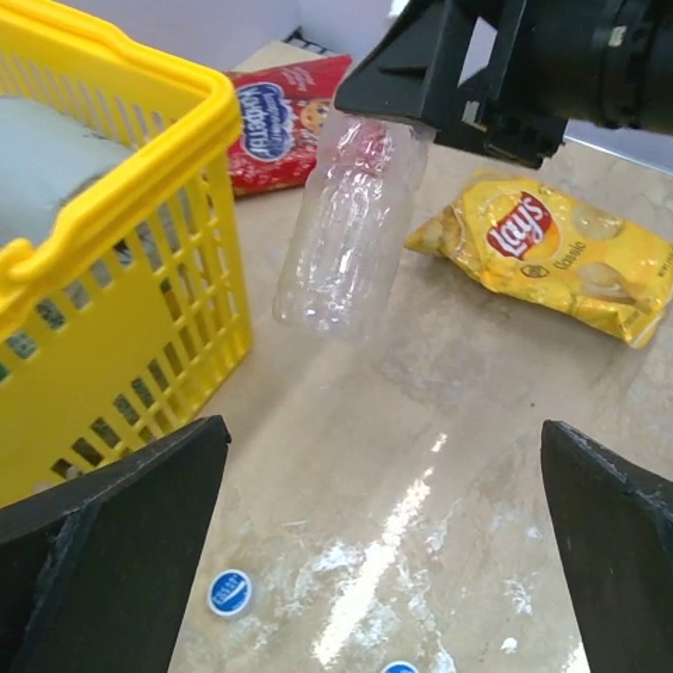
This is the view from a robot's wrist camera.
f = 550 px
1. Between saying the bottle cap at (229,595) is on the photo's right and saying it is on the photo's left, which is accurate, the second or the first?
the second
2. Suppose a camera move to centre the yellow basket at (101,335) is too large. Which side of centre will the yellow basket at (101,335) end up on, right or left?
right
